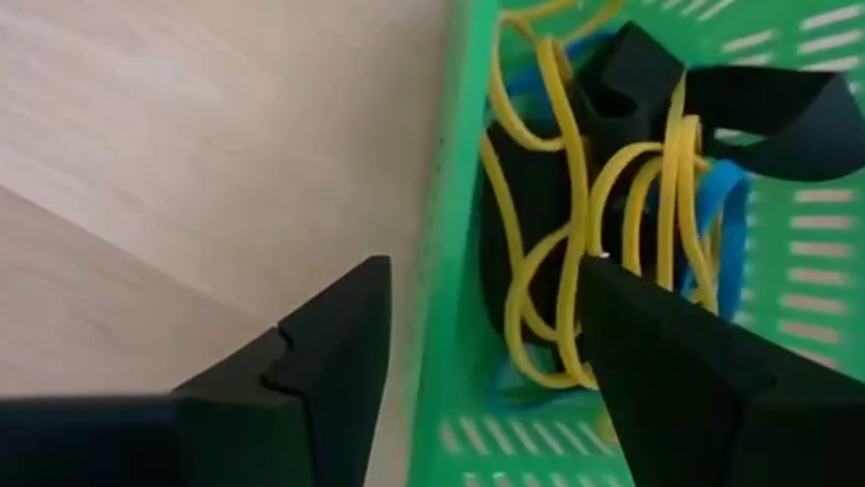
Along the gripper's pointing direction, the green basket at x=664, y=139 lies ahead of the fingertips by 36 mm.
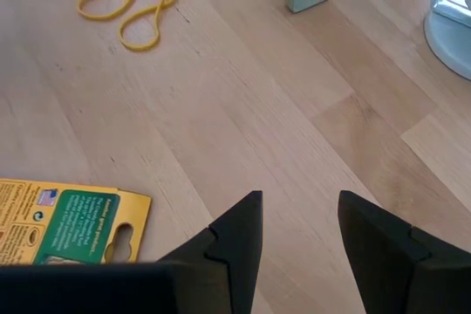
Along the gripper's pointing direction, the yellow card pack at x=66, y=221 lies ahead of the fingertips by 39 mm.
